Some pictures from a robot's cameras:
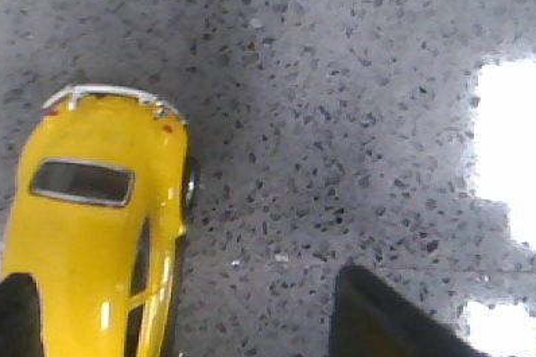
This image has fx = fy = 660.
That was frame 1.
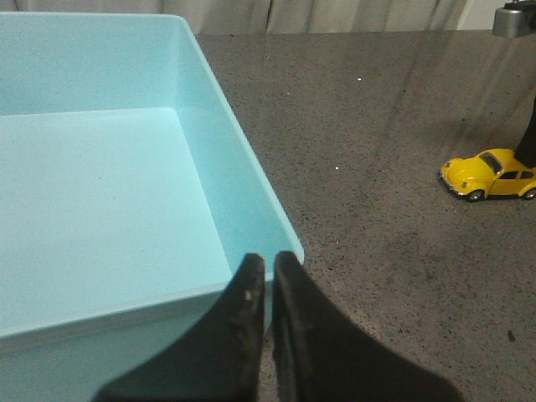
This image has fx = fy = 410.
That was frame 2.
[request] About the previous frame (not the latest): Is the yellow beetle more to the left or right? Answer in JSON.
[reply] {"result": "left"}
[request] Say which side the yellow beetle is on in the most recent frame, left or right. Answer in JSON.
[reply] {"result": "right"}
